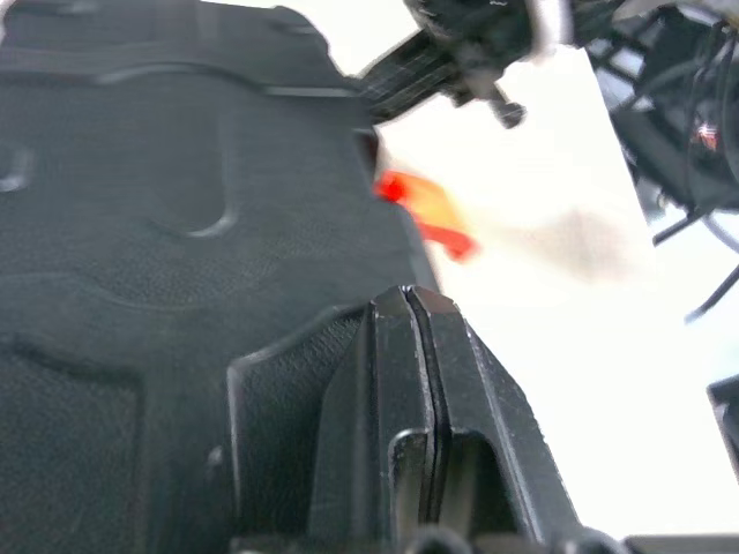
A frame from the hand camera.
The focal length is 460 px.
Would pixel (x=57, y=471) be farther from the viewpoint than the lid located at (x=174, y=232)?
No.
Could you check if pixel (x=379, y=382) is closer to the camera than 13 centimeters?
Yes.
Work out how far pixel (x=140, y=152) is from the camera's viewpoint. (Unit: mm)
It's about 110 millimeters away.
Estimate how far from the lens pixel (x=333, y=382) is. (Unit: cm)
7.0 centimeters from the camera.
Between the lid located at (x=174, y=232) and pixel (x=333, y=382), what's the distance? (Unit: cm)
5.4 centimeters
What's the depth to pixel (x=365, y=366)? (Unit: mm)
Estimated at 68 millimeters.
